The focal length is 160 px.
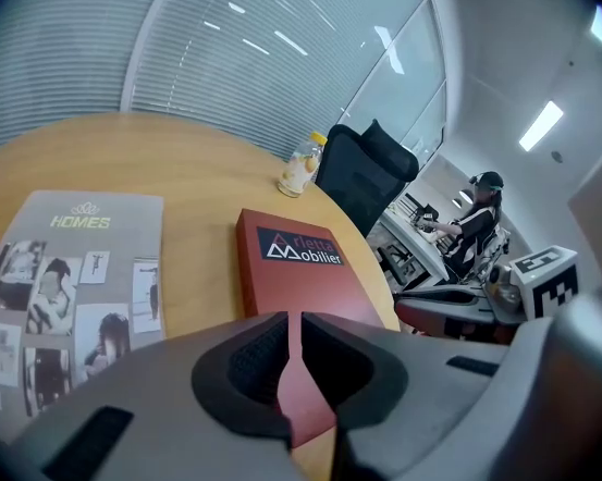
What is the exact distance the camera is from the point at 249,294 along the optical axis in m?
0.156

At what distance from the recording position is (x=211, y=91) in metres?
0.468

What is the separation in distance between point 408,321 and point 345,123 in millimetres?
1252

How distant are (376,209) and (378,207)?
0.054 feet

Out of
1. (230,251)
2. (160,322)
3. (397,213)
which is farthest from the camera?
(397,213)

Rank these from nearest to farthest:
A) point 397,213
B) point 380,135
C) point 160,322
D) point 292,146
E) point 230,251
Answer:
point 160,322 < point 230,251 < point 380,135 < point 292,146 < point 397,213

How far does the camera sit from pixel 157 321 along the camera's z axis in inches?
3.37

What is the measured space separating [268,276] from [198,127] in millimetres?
647

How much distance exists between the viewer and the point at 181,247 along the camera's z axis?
0.555ft

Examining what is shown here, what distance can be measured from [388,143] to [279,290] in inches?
29.93

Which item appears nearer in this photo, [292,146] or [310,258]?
[310,258]

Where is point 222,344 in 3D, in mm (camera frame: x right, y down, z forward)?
(-34, 46, 62)

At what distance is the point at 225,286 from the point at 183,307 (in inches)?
1.95

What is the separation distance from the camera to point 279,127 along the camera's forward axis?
77.3 cm

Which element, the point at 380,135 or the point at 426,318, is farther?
the point at 380,135

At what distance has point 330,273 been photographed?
22.1cm

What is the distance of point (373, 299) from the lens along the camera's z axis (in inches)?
11.37

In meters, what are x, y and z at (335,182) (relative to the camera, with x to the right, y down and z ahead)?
(0.166, -0.276, 0.745)

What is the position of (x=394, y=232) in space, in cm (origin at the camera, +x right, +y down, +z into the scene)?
(60.0, -4.9, 97.8)

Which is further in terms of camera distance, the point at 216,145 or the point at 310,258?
the point at 216,145

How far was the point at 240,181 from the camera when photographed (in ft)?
1.134

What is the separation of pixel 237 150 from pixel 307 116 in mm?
582

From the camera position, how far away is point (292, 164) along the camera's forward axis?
14.72 inches
